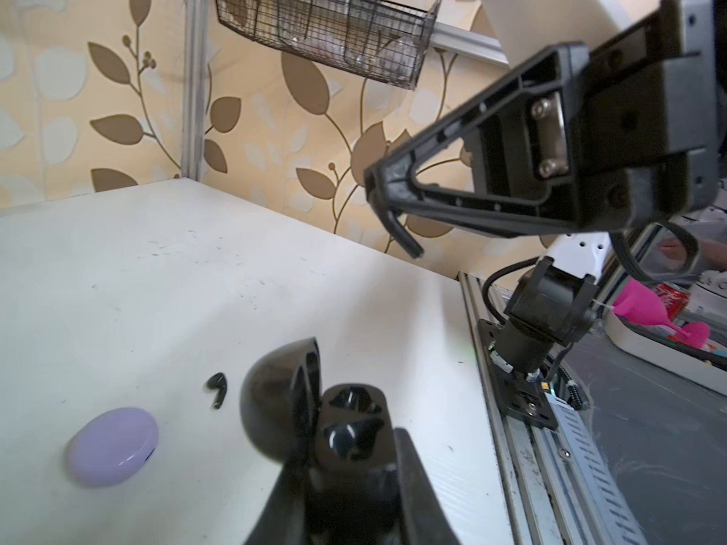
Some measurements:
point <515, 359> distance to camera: 41.6 centimeters
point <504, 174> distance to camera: 14.5 centimeters
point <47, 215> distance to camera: 43.6 centimeters
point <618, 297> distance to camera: 68.5 centimeters
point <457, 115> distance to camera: 11.8 centimeters
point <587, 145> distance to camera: 11.8 centimeters
